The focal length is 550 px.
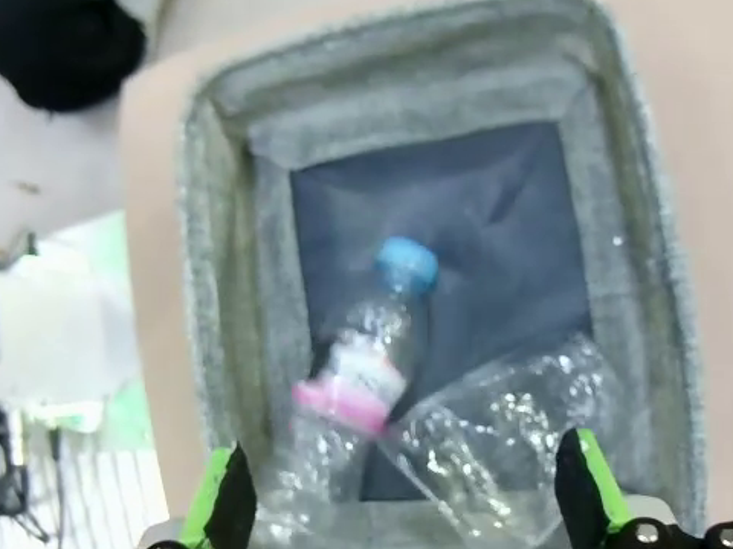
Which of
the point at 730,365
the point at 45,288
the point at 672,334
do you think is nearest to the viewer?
the point at 672,334

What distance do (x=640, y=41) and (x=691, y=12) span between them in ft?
0.156

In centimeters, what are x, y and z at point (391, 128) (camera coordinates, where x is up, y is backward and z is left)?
(8.7, -32.5, -1.5)

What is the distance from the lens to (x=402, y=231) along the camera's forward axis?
318mm

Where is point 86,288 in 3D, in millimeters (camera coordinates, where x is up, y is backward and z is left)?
(-11, -494, 270)

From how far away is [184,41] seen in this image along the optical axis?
1443 mm

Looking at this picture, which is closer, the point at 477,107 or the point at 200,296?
the point at 200,296

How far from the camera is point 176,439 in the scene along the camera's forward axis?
0.347 m

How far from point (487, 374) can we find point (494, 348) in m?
0.015

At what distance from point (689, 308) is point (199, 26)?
1556mm

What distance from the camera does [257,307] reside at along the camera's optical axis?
1.074 feet

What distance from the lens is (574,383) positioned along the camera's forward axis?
0.928ft

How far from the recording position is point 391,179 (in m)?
0.324

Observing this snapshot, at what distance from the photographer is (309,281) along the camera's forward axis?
32.8 cm

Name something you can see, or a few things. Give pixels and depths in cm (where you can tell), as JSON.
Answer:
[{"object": "bottle", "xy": [361, 372], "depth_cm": 27.1}, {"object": "crumpled clear cup", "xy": [512, 426]}]

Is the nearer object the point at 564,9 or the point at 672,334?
the point at 672,334

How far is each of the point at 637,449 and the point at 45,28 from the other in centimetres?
150.6

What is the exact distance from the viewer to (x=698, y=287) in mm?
276
